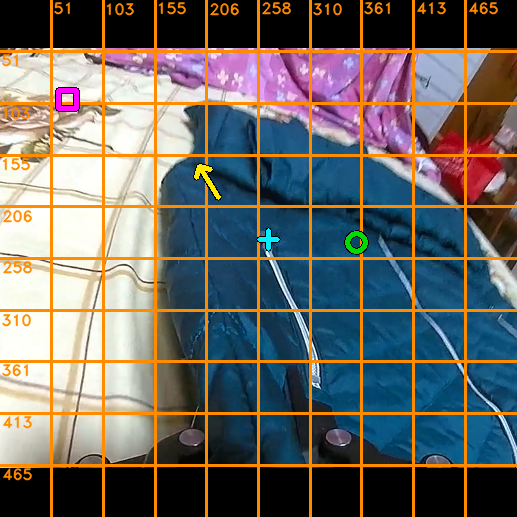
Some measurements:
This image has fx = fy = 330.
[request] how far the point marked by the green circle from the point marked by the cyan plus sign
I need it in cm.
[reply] 10.9cm.
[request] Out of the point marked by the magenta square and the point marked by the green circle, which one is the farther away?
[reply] The point marked by the magenta square.
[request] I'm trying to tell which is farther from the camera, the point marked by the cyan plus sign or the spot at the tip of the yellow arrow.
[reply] The spot at the tip of the yellow arrow.
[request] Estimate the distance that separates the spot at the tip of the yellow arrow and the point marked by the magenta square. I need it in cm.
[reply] 32.8cm.
